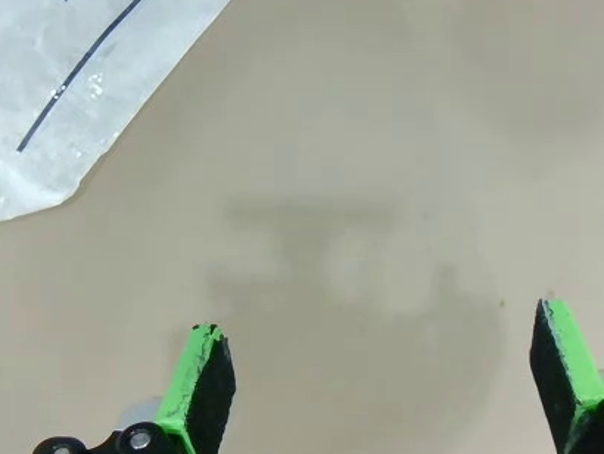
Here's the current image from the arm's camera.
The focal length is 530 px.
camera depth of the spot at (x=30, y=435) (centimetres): 24.4
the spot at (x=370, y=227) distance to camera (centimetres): 25.5
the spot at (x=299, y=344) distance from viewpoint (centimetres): 25.1
